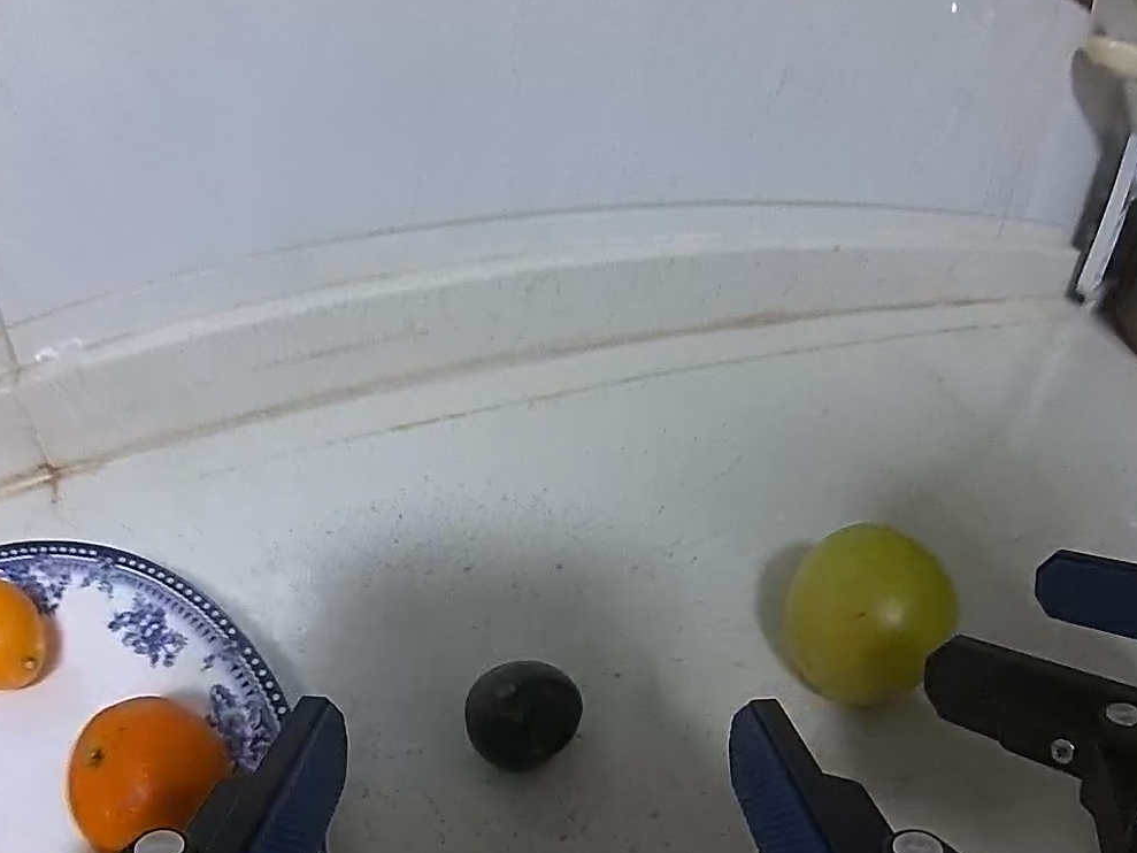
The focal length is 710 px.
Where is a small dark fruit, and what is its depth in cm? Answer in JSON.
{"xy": [524, 714], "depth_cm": 16.1}
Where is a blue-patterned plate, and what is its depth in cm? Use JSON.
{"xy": [168, 622], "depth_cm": 18.4}
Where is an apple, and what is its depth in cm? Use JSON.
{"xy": [869, 628], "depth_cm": 16.5}
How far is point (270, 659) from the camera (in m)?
0.19
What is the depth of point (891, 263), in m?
0.36
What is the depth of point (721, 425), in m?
0.28
